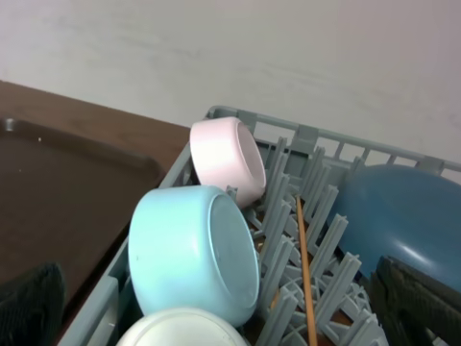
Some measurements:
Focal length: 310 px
Operator: Looking at the image, does the light blue bowl seen at (191, 250) sit to the right of the end effector? (Y/N)
Robot: N
Operator: The cup seen at (181, 330): does the gripper go up or down in its camera picture to point straight at it?
Robot: down
Operator: The cup seen at (181, 330), relative to the gripper: left side or right side?
Robot: left
Operator: How far should the end effector advance along its axis to be level with the cup seen at (181, 330)? (Unit: centimeters) Round it.
Robot: 2 cm
Operator: Determine if the end effector, advanced 4 cm along its pointing direction, would still be short of the light blue bowl seen at (191, 250). (Y/N)
Robot: Y
